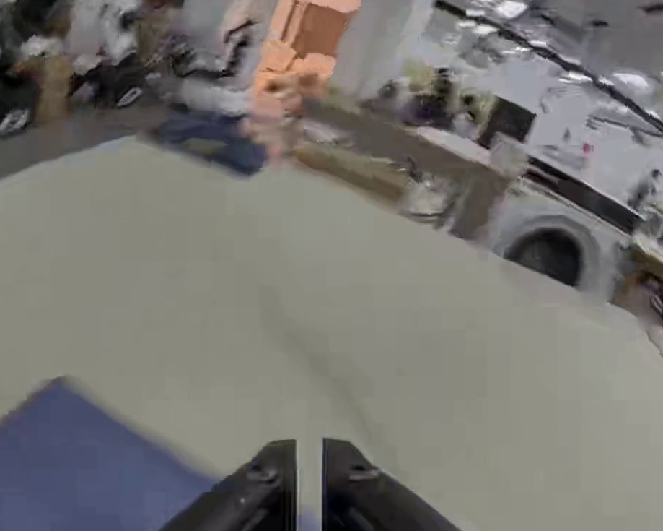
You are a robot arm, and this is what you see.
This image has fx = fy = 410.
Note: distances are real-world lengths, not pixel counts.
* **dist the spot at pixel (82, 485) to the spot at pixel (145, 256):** 35.9 cm
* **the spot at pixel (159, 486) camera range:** 26.8 cm
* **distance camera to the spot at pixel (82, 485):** 24.1 cm
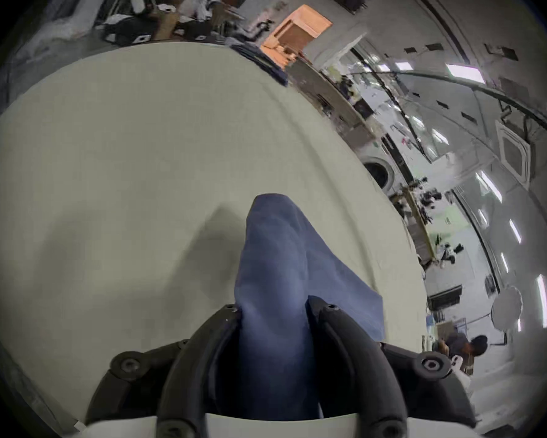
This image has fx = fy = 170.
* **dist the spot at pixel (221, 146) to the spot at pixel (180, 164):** 6.1 cm
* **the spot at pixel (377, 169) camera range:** 132.4 cm
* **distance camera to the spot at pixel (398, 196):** 148.0 cm
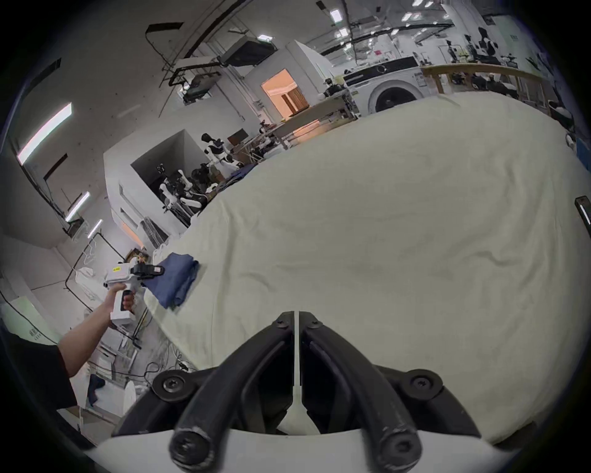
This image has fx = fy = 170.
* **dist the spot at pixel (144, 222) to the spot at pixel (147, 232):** 27.6 cm
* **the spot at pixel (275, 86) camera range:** 453.1 cm
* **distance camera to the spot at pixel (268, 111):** 520.2 cm
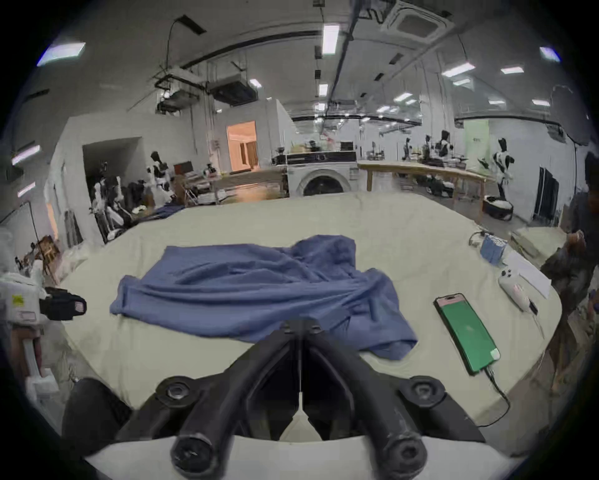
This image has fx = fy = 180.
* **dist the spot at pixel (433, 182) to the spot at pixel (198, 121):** 709.7 cm
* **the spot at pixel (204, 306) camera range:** 27.8 cm
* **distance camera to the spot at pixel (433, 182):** 312.3 cm
